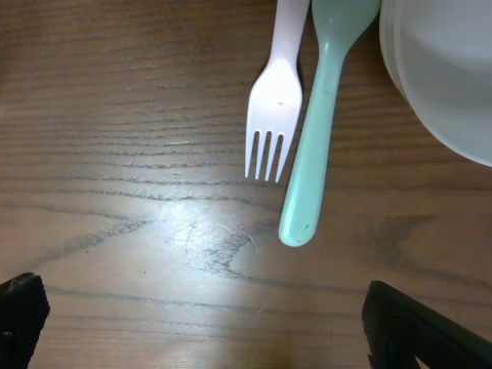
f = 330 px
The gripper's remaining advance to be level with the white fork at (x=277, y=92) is 9.1cm.
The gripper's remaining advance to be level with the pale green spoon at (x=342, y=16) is 9.2cm.
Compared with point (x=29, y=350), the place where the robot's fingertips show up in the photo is higher.
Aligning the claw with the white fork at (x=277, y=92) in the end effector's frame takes 3.6cm right and 4.4cm up.
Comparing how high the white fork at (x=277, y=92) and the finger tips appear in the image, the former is higher.
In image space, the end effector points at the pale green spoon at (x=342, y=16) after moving up.
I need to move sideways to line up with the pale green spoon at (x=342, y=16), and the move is 6.3cm right.
